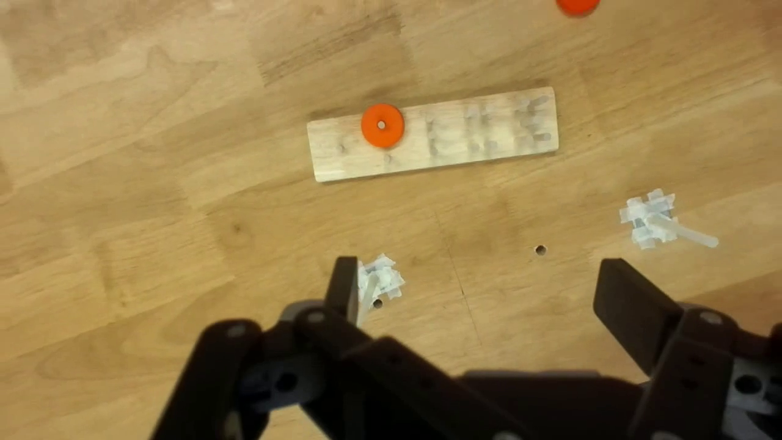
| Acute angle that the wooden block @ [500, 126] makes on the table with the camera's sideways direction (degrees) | 8 |
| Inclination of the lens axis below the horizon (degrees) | 82 |
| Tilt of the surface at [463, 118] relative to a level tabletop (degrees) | 4 |
